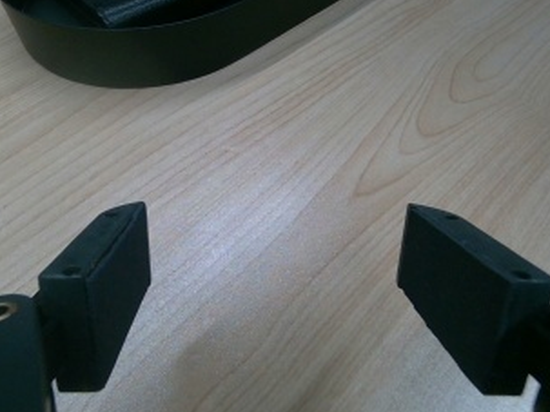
(1) How much distance separates the camera from the spot at pixel x=423, y=354?
Solution: 0.124 m
(2) Which of the spot at pixel x=211, y=8 and the spot at pixel x=503, y=284 is the camera farther from?
Solution: the spot at pixel x=211, y=8
(3) So how far is the spot at pixel x=423, y=354 from the spot at pixel x=211, y=8?
Solution: 0.195 m
(4) Roughly how far is the spot at pixel x=534, y=204 from the spot at pixel x=503, y=284 in the actual scene?
Solution: 0.110 m
(5) Please determine how far apart the spot at pixel x=258, y=147 and the spot at pixel x=166, y=13 are.
Solution: 0.092 m
(6) Is the separation between the spot at pixel x=166, y=13 and the camera under 0.09 m? Yes or no?
Solution: no
(7) What's the distance from my viewpoint to the spot at pixel x=534, y=204?
Solution: 0.160 m
